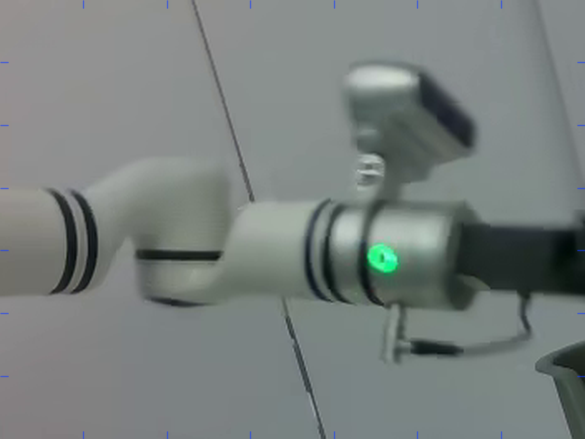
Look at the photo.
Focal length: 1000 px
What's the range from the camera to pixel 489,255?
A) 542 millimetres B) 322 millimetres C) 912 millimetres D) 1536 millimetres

A)

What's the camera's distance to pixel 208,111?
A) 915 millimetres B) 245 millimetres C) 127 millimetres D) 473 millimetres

A)

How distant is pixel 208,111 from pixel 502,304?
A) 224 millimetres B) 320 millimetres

B)

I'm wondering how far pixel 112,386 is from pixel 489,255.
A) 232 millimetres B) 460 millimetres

B)

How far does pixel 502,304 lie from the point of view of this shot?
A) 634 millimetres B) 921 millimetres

B)

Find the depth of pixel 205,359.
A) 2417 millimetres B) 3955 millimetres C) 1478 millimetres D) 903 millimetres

D)

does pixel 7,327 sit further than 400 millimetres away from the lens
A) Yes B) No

A)

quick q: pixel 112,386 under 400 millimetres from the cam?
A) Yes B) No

B)

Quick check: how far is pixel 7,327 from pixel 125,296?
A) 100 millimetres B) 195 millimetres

A)

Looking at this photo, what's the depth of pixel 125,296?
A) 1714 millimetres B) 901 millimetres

B)

